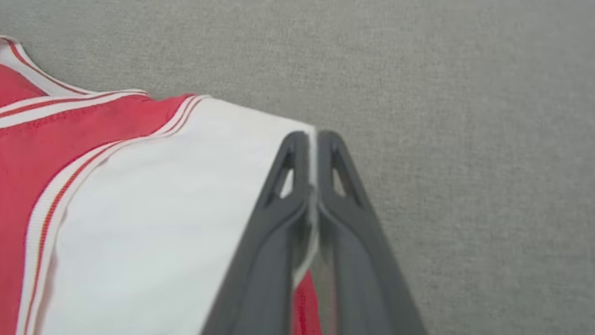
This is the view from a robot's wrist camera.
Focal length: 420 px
A straight line from the surface at (572, 193) to the surface at (457, 211) would be 7 cm long.
From where the picture was taken, the surface at (372, 57) is about 28 cm away.
The image puts the surface at (457, 211) at a depth of 23 cm.
From the viewpoint, the surface at (176, 51) is farther than the surface at (435, 317) by approximately 9 cm.
The camera depth at the surface at (208, 28) is 31 cm.
Along the camera's viewing axis, the surface at (572, 193) is 23 cm out.
From where the picture was taken, the surface at (481, 58) is about 28 cm away.
